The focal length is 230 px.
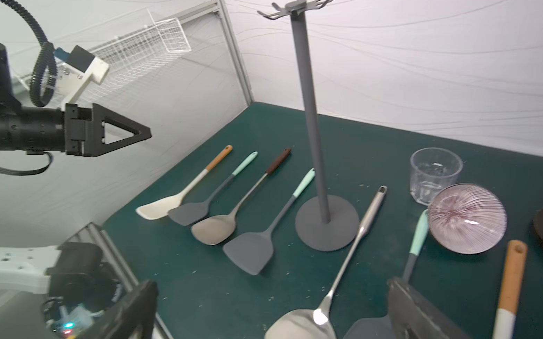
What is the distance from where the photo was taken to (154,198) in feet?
2.429

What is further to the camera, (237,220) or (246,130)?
(246,130)

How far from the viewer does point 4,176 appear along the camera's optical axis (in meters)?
0.564

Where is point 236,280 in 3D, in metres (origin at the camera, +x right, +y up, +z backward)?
(-0.071, -0.210, -0.486)

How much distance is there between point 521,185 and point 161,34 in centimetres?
93.8

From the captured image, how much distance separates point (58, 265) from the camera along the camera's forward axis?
41.9cm

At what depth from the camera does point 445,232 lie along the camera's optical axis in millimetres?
419

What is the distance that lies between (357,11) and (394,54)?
0.466ft

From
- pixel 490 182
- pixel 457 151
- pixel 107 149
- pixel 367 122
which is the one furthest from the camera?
pixel 367 122

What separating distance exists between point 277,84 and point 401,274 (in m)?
0.738

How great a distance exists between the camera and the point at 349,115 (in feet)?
2.660

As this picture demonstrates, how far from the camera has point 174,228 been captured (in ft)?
2.076

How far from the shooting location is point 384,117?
726 mm

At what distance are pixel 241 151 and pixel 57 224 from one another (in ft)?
1.880

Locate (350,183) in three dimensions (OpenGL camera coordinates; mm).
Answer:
(197, -33, -593)

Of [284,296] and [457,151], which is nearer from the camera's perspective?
[284,296]

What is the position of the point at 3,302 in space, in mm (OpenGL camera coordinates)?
(-659, -303, -583)

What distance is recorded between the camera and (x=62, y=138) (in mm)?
314

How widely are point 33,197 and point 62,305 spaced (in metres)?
0.323

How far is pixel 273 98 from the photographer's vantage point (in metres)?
0.991

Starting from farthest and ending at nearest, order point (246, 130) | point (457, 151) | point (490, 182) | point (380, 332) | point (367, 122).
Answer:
point (246, 130) → point (367, 122) → point (457, 151) → point (490, 182) → point (380, 332)

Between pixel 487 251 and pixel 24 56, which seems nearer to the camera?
pixel 487 251

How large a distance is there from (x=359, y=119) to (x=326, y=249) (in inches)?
18.51
